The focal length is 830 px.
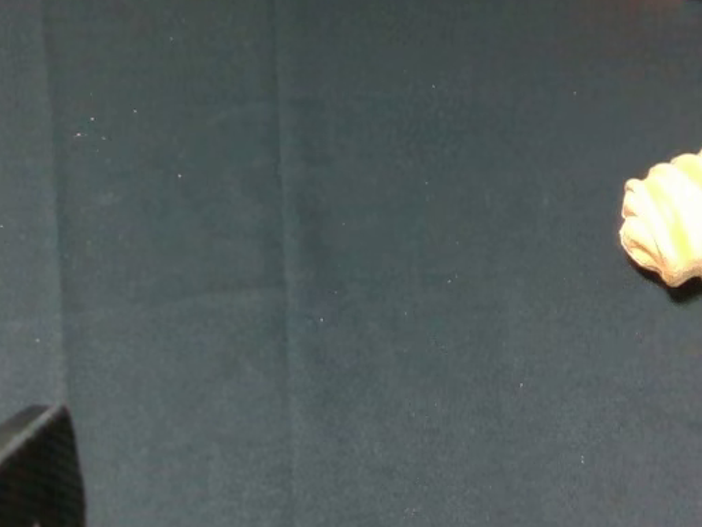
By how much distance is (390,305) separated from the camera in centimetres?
39.4

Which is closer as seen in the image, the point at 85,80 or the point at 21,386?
the point at 21,386

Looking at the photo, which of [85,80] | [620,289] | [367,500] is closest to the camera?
[367,500]

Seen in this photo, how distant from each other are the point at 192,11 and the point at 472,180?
0.20 meters

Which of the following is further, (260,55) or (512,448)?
(260,55)

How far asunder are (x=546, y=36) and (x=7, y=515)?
0.44 metres

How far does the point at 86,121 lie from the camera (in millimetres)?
456

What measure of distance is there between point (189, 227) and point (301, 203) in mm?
57

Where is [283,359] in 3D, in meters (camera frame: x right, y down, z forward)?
(-0.031, 0.044, 0.383)

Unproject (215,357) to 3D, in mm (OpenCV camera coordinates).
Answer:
(-62, 43, 384)

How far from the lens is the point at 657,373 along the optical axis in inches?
14.69

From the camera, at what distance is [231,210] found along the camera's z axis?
425mm

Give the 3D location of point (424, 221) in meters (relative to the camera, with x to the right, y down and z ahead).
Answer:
(0.037, -0.021, 0.418)

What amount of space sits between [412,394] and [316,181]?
0.13 metres

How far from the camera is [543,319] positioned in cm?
38.8

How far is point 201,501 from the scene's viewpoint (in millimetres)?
352

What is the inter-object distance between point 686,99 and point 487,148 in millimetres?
116

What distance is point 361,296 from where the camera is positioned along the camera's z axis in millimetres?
398

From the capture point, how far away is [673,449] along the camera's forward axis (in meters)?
0.36

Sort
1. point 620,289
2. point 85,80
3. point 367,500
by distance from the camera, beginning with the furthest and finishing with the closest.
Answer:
point 85,80 → point 620,289 → point 367,500

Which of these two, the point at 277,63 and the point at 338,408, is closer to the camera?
the point at 338,408

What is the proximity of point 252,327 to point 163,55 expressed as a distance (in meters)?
0.18

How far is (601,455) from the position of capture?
35.6 centimetres
